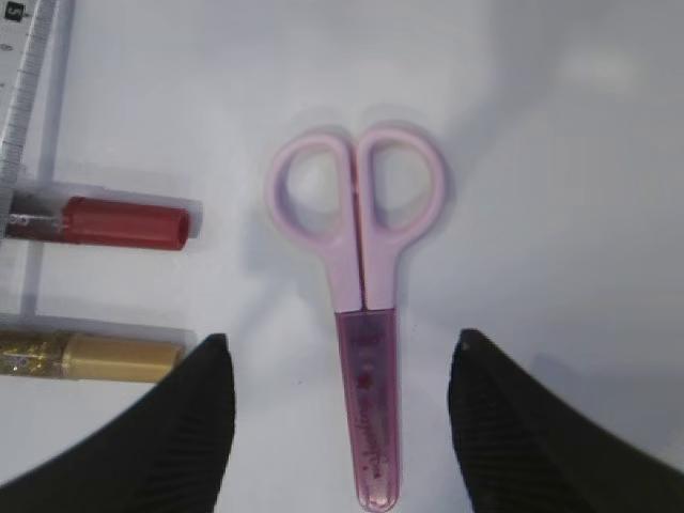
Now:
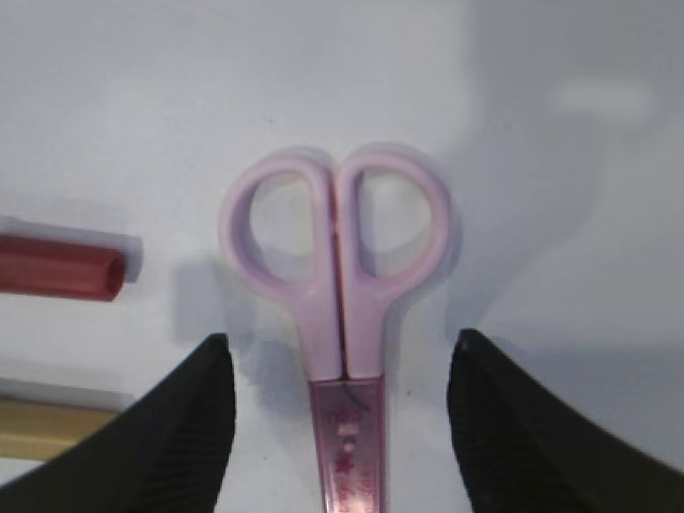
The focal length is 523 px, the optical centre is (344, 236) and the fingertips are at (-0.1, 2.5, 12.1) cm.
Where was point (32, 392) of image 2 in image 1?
[110, 331]
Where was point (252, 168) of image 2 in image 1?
[290, 142]
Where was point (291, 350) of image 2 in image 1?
[321, 289]
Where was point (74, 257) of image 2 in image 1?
[151, 215]
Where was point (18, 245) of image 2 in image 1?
[105, 207]
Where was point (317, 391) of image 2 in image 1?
[342, 321]
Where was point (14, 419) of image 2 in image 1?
[97, 348]
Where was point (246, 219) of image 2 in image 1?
[285, 184]
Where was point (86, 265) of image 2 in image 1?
[160, 221]
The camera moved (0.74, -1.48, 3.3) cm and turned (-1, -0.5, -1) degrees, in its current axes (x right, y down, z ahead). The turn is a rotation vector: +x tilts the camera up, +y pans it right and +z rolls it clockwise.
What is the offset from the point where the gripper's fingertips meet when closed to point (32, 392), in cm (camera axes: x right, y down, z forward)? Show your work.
In image 1: (110, 331)
Lens distortion: small
Corrected for the turn = (110, 331) rotated by (1, 0.5, 1) degrees = (115, 317)
Disparity in x = 115 − 32 = 83 px
Pixels from centre = 115 − 344 = -229 px
Depth = (focal length × move right − pixels from centre × move ahead) / disparity = (523 × 0.74 − (-229) × 3.3) / 83 = (387.02 − (-755.7)) / 83 = 1142.72 / 83 = 13.8 cm
Right of the camera = (x − centre x) × depth / focal length = (32 − 344) × 13.8 / 523 = -8.2 cm
Down from the camera = (y − centre y) × depth / focal length = (392 − 236) × 13.8 / 523 = 4.1 cm
From the fingertips = (right, down, depth) − fingertips = (-8.2, 4.1, 13.8) − (-0.1, 2.5, 12.1) = (-8.1, 1.6, 1.7) cm
Would the fingertips close on that exact spot? no
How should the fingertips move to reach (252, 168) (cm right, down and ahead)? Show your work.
In image 1: (290, 142)
Lens distortion: small
Corrected for the turn = (290, 142) rotated by (1, 0.5, 1) degrees = (296, 132)
Disparity in x = 296 − 252 = 44 px
Pixels from centre = 296 − 344 = -48 px
Depth = (focal length × move right − pixels from centre × move ahead) / disparity = (523 × 0.74 − (-48) × 3.3) / 44 = (387.02 − (-158.4)) / 44 = 545.42 / 44 = 12.4 cm
Right of the camera = (x − centre x) × depth / focal length = (252 − 344) × 12.4 / 523 = -2.2 cm
Down from the camera = (y − centre y) × depth / focal length = (168 − 236) × 12.4 / 523 = -1.6 cm
From the fingertips = (right, down, depth) − fingertips = (-2.2, -1.6, 12.4) − (-0.1, 2.5, 12.1) = (-2.1, -4.1, 0.3) cm
Would the fingertips close on that exact spot? no
